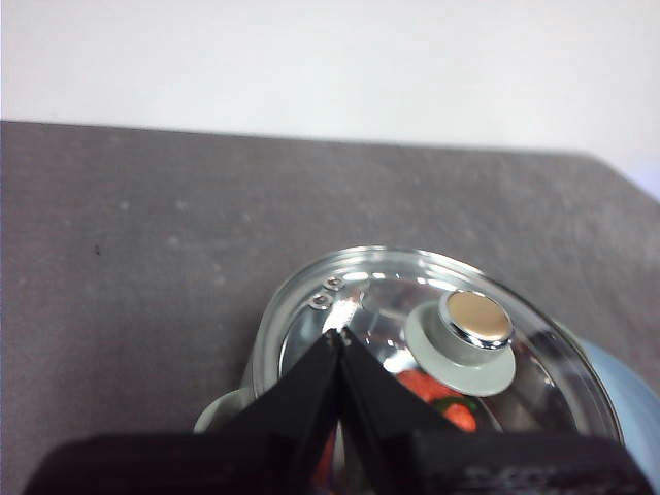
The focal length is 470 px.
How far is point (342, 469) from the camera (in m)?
0.249
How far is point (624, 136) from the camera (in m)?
1.086
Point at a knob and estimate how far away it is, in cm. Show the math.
Pixel: (468, 333)
Edges: (406, 343), (509, 343)
Span in pixels = 509 - 406 = 103 px
Actual span ≈ 5.8 cm
Depth = focal length × actual span / span in pixels = 470 × 5.8 / 103 = 26.5 cm
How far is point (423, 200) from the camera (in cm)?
74.7
